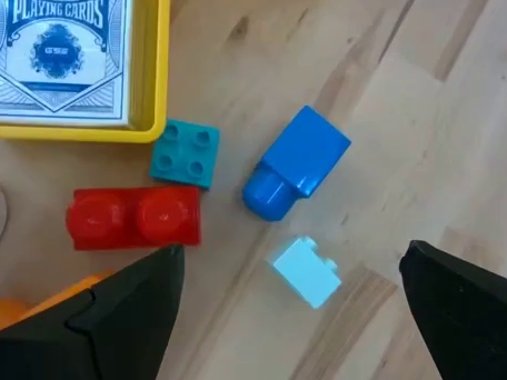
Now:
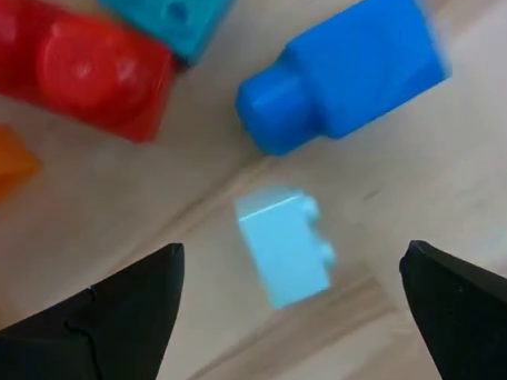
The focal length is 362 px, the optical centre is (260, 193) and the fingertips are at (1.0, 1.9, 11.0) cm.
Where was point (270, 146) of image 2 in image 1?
[272, 216]
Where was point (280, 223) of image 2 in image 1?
[297, 257]
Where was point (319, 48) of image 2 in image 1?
[278, 154]
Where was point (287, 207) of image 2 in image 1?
[297, 246]
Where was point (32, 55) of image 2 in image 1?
[134, 219]
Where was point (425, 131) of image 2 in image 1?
[359, 171]
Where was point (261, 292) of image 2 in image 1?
[303, 303]
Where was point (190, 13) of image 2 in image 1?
[203, 165]
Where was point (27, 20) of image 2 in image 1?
[128, 202]
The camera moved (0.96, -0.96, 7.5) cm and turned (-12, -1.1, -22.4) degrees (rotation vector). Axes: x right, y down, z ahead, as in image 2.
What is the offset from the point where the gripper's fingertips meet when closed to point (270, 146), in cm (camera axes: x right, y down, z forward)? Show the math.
Match in image 1: (272, 216)
Lens distortion: small
Corrected for the turn = (272, 216) rotated by (12, 1.1, 22.4) degrees = (284, 146)
Shift in x = 284 - 270 = 14 px
Pixels from centre = 284 - 260 = 24 px
Depth = (focal length * move right - pixels from centre * move ahead) / shift = (362 * 0.96 - 24 * 7.5) / 14 = (347.52 - 180) / 14 = 167.52 / 14 = 12.0 cm
Right of the camera = (x - centre x) * depth / focal length = (270 - 260) * 12.0 / 362 = 0.3 cm
Down from the camera = (y - centre y) * depth / focal length = (146 - 193) * 12.0 / 362 = -1.6 cm
From the fingertips = (right, down, depth) - fingertips = (0.3, -1.6, 12.0) - (1.0, 1.9, 11.0) = (-0.7, -3.5, 1.0) cm
Between the fingers? no
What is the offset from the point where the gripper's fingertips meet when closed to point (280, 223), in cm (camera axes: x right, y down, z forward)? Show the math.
Match in image 1: (297, 257)
Lens distortion: small
Corrected for the turn = (297, 257) rotated by (12, 1.1, 22.4) degrees = (291, 193)
Shift in y = 193 - 223 = -30 px
Pixels from centre = 193 - 193 = 0 px
Depth = (focal length * move down - pixels from centre * move ahead) / shift = (362 * (-0.96) - 0 * 7.5) / (-30) = (-347.52 - 0) / (-30) = -347.52 / (-30) = 11.6 cm
Right of the camera = (x - centre x) * depth / focal length = (280 - 260) * 11.6 / 362 = 0.6 cm
Down from the camera = (y - centre y) * depth / focal length = (223 - 193) * 11.6 / 362 = 1.0 cm
From the fingertips = (right, down, depth) - fingertips = (0.6, 1.0, 11.6) - (1.0, 1.9, 11.0) = (-0.4, -0.9, 0.6) cm
Between the fingers? maybe
